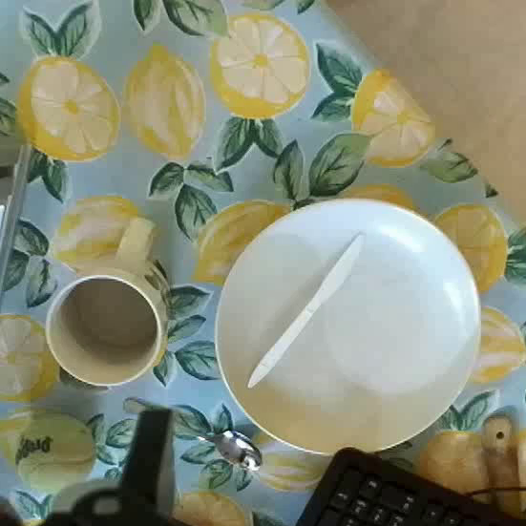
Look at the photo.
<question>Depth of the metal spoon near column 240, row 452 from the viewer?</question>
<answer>Around 61.4cm.</answer>
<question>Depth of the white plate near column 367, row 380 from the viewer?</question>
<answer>Around 60.5cm.</answer>
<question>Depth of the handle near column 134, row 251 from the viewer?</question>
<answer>Around 56.3cm.</answer>
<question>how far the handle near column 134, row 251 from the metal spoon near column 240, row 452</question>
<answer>Around 19.6cm.</answer>
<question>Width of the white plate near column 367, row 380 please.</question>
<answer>Around 21.5cm.</answer>
